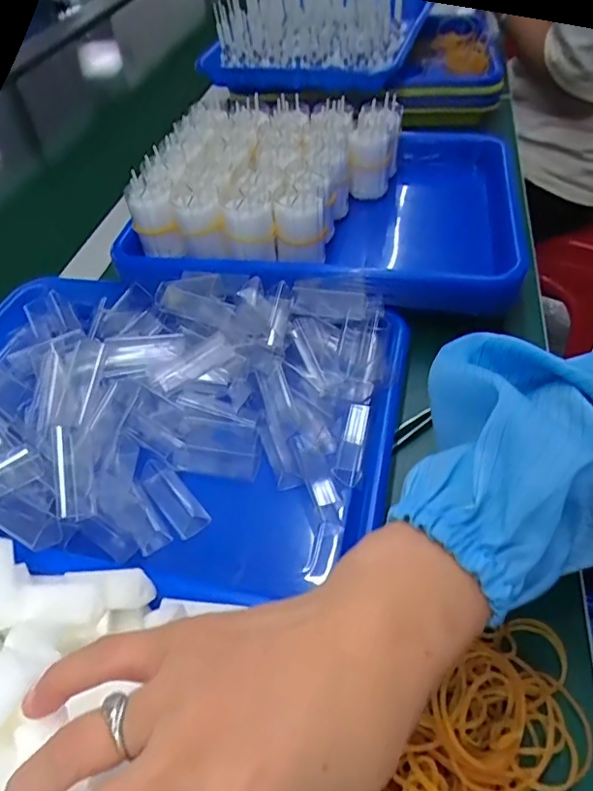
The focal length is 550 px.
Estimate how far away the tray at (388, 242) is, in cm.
49.8
